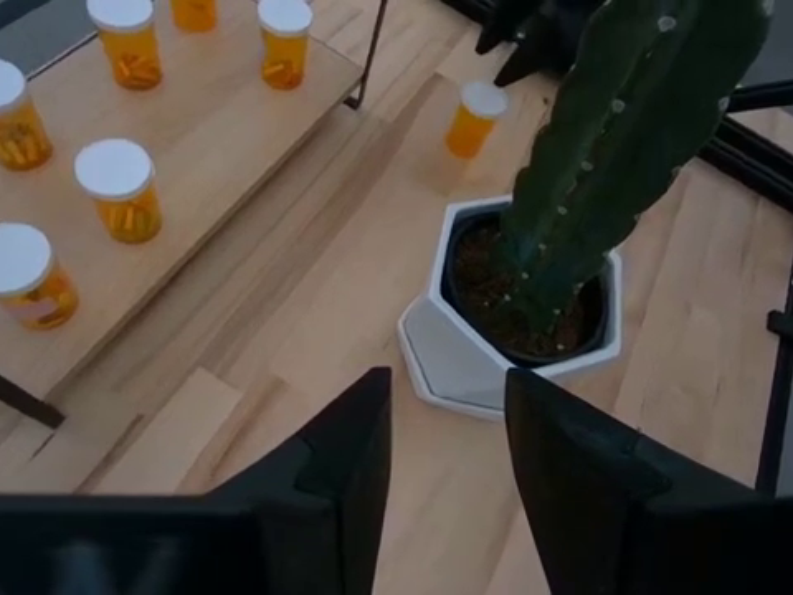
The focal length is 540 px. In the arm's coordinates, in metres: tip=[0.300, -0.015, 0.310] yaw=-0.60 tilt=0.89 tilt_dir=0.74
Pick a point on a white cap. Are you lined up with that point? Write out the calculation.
White cap: pixel (4, 257)
Going straight down, the gripper lands at: (302, 539)
Gap right in the image ~ -0.191 m
Gap up in the image ~ 0.132 m
Image right, in the arm's axes = (cos(yaw), sin(yaw)) = (cos(-0.60), sin(-0.60)) = (0.825, -0.565)
Image up, in the arm's axes = (-sin(yaw), cos(yaw)) = (0.565, 0.825)
Move = gap right * image right + gap up * image up = -0.191 * (0.825, -0.565) + 0.132 * (0.565, 0.825) = (-0.083, 0.217) m
Target = tip + move = (0.300, -0.015) + (-0.083, 0.217) = (0.217, 0.202) m
Distance to move = sqrt((-0.083)**2 + 0.217**2) = 0.232 m
Lined up (within 0.02 m)? 0.232 >= 0.02, so no
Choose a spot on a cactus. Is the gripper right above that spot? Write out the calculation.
Cactus: pixel (669, 50)
Going straight down, the gripper lands at: (302, 539)
Gap right in the image ~ 0.085 m
Gap up in the image ~ 0.134 m
Image right, in the arm's axes = (cos(yaw), sin(yaw)) = (cos(-0.60), sin(-0.60)) = (0.825, -0.565)
Image up, in the arm's axes = (-sin(yaw), cos(yaw)) = (0.565, 0.825)
Move = gap right * image right + gap up * image up = 0.085 * (0.825, -0.565) + 0.134 * (0.565, 0.825) = (0.146, 0.063) m
Target = tip + move = (0.300, -0.015) + (0.146, 0.063) = (0.446, 0.048) m
Distance to move = sqrt(0.146**2 + 0.063**2) = 0.159 m
Lined up (within 0.02 m)? 0.159 >= 0.02, so no
